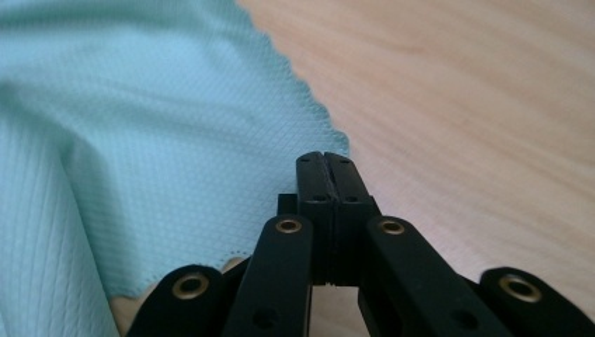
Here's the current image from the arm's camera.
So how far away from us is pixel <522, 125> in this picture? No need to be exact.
5 inches

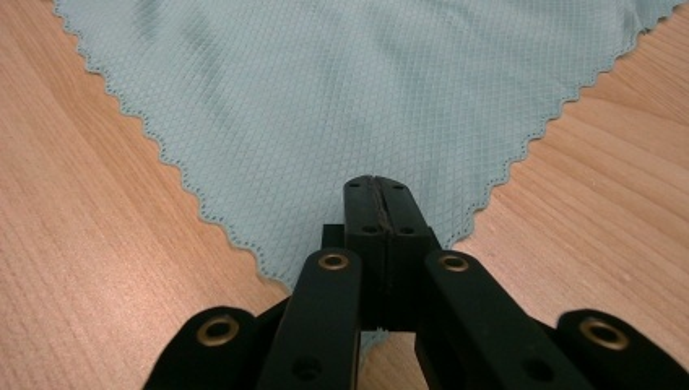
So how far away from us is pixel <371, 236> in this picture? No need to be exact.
3 inches

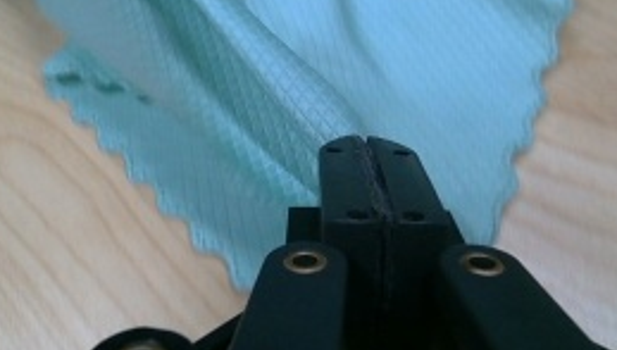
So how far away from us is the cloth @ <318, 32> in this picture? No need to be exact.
5 inches

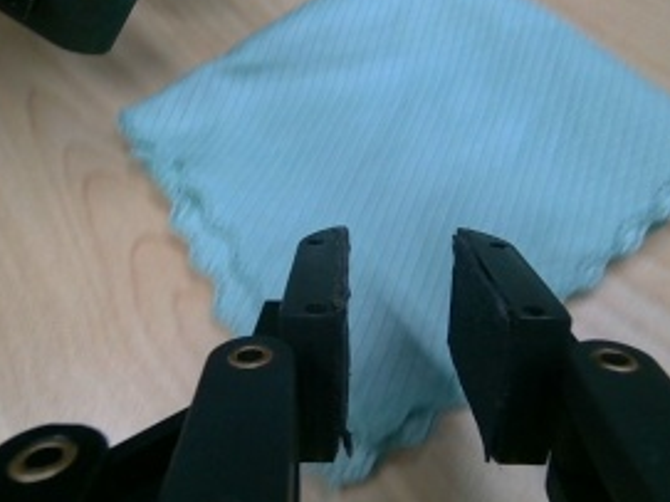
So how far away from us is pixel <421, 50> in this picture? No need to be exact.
7 inches

